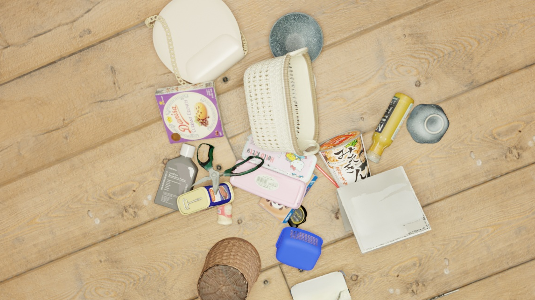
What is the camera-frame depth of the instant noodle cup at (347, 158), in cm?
109.4
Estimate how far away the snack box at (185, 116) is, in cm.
108.7
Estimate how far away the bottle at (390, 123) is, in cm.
111.1
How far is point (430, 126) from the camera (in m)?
1.081
